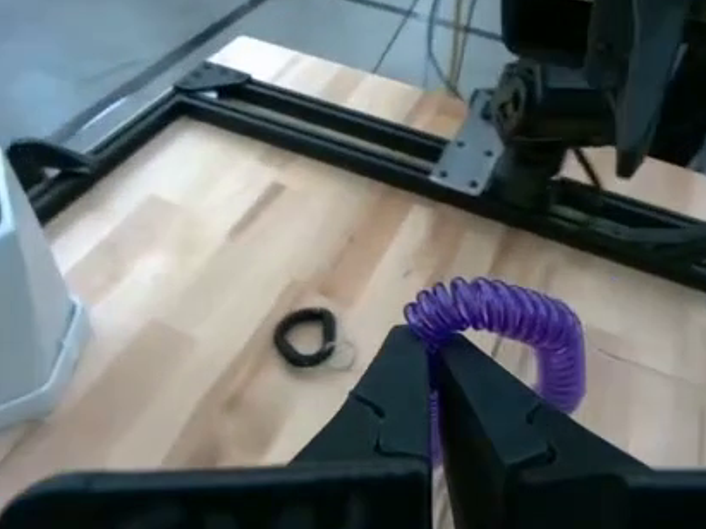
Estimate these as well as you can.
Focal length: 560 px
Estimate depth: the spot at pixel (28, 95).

2.1 metres

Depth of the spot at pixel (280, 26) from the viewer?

2.7 metres

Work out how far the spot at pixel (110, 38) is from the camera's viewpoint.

2.5 metres

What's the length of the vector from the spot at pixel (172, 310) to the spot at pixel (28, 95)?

2.1 metres

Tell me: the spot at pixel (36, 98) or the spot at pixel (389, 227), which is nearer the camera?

the spot at pixel (389, 227)

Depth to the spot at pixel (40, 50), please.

2.4 metres

